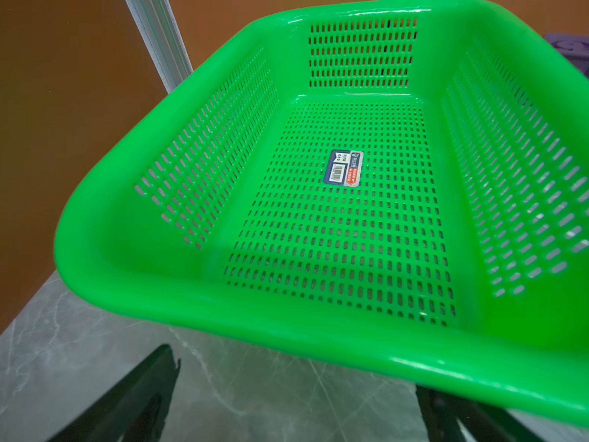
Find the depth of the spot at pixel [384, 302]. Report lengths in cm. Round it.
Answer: 17 cm
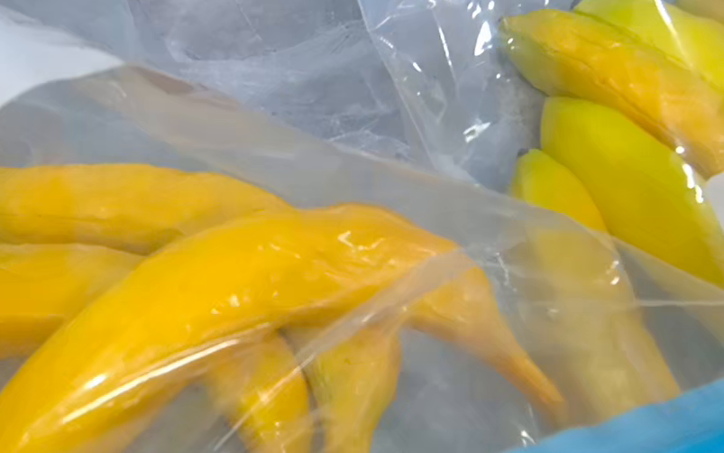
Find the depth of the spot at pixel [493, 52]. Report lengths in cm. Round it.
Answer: 30 cm
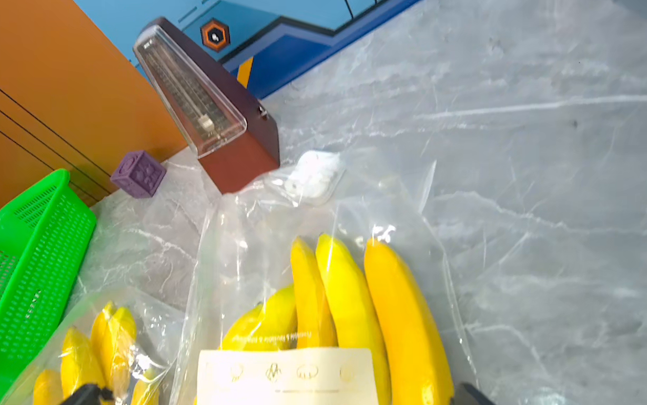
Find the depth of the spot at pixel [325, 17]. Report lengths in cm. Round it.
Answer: 54 cm
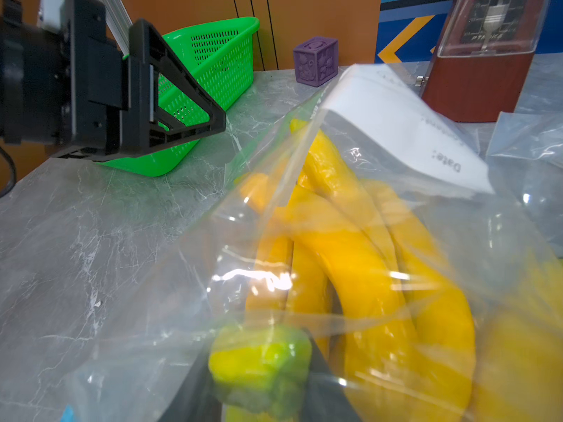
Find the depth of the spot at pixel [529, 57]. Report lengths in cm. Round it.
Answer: 25 cm
